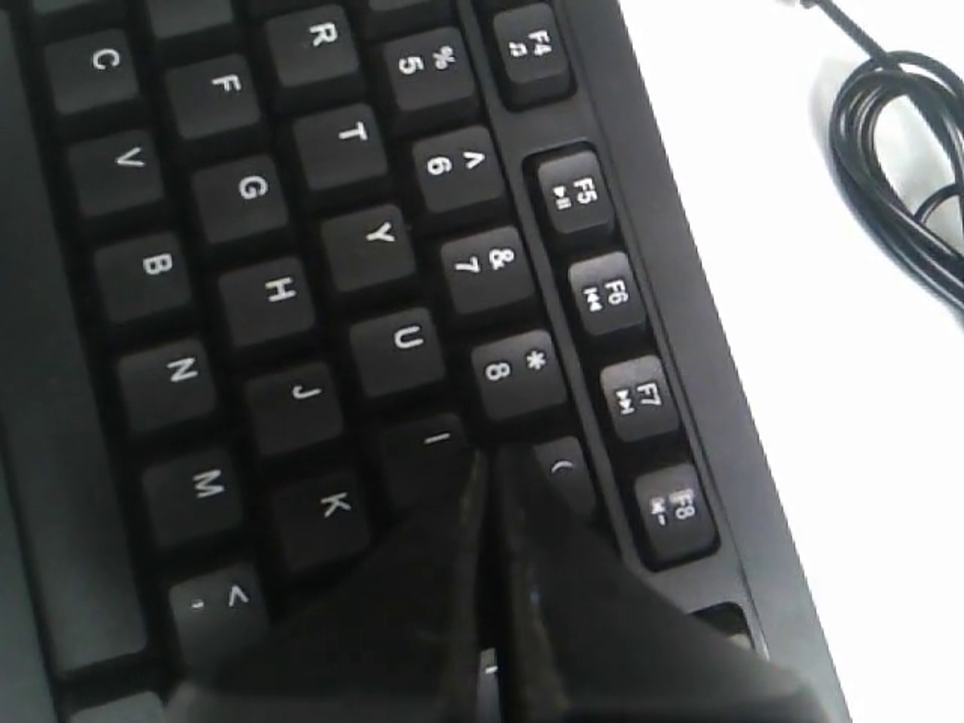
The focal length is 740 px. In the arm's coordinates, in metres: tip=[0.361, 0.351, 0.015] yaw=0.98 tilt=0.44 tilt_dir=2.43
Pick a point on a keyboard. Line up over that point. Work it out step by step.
Keyboard: pixel (271, 196)
Spot straight below the gripper: (488, 535)
Offset right in the image ~ -0.038 m
Offset up in the image ~ 0.057 m
Image right, in the arm's axes = (cos(yaw), sin(yaw)) = (cos(0.98), sin(0.98)) = (0.557, 0.830)
Image up, in the arm's axes = (-sin(yaw), cos(yaw)) = (-0.830, 0.557)
Move = offset right * image right + offset up * image up = -0.038 * (0.557, 0.830) + 0.057 * (-0.830, 0.557) = (-0.068, 0.000) m
New position = tip + move = (0.361, 0.351) + (-0.068, 0.000) = (0.293, 0.351) m
Distance to move = sqrt((-0.068)**2 + 0.000**2) = 0.068 m
Already lined up (within 0.02 m)? 0.068 >= 0.02, so no
